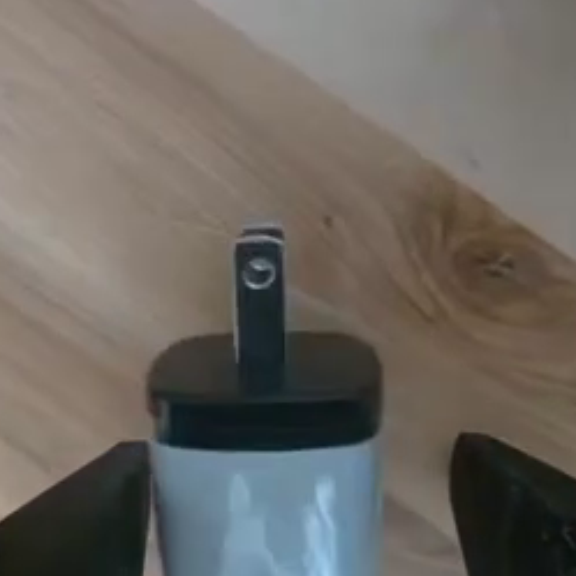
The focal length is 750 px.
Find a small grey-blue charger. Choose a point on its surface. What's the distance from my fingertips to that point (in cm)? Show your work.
Where the fingertips would meet: pixel (310, 474), depth ≈ 11.0 cm
Small grey-blue charger: pixel (267, 514), depth ≈ 9.6 cm
Forward = object depth - fingertip depth = 9.6 - 11.0 = -1.4 cm
Right of the fingertips ≈ -0.7 cm
Down from the fingertips ≈ 0.3 cm
Distance = sqrt(forward^2 + right^2 + down^2) = sqrt((-1.4)^2 + (-0.7)^2 + 0.3^2) = 1.6 cm
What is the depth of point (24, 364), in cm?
12.5
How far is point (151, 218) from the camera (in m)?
0.114
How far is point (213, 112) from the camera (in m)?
0.108
